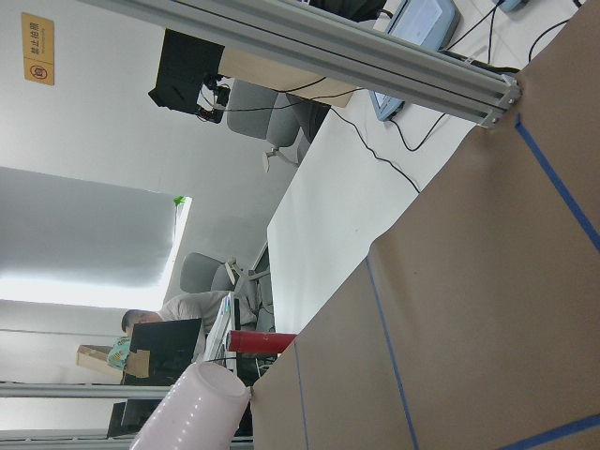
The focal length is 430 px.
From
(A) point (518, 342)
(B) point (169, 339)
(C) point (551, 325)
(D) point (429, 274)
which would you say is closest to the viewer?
(C) point (551, 325)

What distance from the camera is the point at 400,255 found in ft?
2.533

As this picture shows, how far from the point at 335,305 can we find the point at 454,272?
1.260 feet

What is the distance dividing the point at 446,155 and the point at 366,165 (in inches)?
12.51

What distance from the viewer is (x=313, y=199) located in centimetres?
145.0

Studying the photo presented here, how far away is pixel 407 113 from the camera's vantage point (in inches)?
39.56

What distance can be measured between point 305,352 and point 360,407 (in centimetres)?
28.7

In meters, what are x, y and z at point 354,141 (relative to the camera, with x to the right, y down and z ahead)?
(0.153, -0.235, 1.235)

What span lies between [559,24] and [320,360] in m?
0.793

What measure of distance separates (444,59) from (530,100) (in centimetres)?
13.2

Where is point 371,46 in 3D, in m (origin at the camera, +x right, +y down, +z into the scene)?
(0.080, -0.201, 0.490)

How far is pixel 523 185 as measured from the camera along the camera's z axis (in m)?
0.551

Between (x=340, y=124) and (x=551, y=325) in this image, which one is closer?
(x=551, y=325)

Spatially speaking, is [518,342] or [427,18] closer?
[518,342]

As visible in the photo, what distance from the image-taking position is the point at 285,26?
46.0 centimetres

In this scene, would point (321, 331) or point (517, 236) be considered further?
point (321, 331)

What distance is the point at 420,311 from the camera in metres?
0.702

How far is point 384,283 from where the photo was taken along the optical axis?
807 mm

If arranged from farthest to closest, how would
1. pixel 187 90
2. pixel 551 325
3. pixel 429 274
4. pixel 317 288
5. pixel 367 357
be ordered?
1. pixel 317 288
2. pixel 187 90
3. pixel 367 357
4. pixel 429 274
5. pixel 551 325

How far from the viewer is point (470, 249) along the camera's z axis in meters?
0.621

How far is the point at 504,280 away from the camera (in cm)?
55.6

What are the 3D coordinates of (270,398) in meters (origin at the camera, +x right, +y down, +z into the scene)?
(-0.089, 0.510, 1.260)

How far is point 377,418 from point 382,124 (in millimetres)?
690
